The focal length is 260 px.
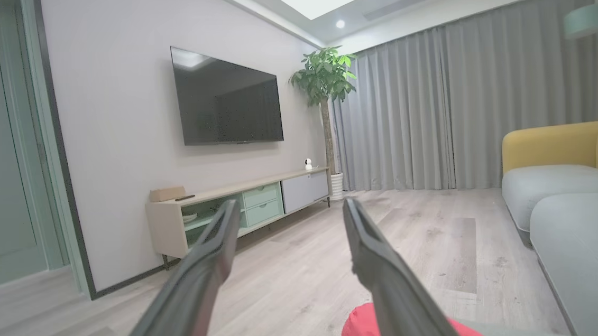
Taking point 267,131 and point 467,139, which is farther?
point 467,139

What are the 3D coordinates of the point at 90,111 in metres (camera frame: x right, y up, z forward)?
(-1.273, 0.350, 1.524)

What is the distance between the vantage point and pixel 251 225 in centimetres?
205.9

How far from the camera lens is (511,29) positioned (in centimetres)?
296.5

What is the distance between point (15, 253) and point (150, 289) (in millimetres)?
1480

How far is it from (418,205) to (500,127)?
1.45 metres

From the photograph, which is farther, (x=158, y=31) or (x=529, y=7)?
(x=529, y=7)

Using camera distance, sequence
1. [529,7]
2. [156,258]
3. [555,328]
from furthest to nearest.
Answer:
[529,7] > [156,258] > [555,328]

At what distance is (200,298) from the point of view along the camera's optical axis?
2.49 inches

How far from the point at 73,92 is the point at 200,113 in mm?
788

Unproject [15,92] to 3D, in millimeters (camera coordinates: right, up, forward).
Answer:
(-2337, 631, 1974)

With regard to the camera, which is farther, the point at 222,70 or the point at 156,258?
the point at 222,70

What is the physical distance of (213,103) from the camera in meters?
2.14

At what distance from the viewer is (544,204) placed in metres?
1.20

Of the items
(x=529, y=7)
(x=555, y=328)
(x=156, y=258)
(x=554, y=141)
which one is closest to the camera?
(x=555, y=328)

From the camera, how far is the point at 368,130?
155.42 inches

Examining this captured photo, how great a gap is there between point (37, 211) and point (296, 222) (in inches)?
91.20

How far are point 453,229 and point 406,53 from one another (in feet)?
8.50

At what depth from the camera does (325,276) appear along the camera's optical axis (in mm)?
1447

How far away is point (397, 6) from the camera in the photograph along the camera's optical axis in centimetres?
331.1

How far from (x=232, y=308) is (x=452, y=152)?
3279mm

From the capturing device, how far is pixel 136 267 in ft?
5.44

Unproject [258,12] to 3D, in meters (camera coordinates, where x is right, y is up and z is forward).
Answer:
(-0.419, 1.620, 2.762)
